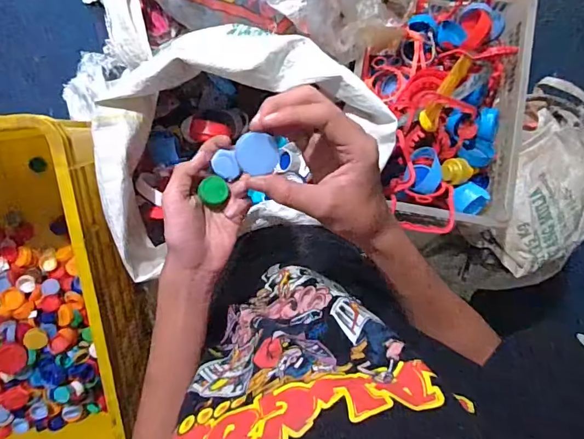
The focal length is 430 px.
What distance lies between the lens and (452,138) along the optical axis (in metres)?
0.718

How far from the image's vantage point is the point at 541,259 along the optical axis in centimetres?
96.1

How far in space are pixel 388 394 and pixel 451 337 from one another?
0.135 metres

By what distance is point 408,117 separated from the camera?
2.304 feet

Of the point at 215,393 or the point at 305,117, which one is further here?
the point at 215,393

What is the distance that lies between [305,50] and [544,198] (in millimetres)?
647

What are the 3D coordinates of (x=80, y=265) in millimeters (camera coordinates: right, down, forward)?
(-285, 62, 583)

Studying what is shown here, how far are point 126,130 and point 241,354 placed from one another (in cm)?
30.8

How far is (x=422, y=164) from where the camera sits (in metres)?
0.715

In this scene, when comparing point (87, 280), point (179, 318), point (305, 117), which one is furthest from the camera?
point (87, 280)

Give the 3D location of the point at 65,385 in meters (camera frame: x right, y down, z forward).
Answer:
(-0.445, 0.326, 0.851)

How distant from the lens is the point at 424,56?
727 millimetres

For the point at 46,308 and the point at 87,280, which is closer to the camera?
the point at 87,280

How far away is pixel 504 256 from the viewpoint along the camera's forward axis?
0.961 m

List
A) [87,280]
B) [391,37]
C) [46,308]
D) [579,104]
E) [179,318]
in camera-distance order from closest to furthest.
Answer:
[179,318], [87,280], [391,37], [46,308], [579,104]

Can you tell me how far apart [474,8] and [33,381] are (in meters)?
1.055

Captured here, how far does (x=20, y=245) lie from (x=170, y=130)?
0.426m

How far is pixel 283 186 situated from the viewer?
1.027 feet

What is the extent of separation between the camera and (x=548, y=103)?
94.2 centimetres

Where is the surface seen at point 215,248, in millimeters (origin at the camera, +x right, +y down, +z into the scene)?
(-77, 29, 435)

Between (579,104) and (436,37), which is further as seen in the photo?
(579,104)

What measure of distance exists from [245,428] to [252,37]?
1.715 ft

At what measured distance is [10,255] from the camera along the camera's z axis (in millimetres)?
841
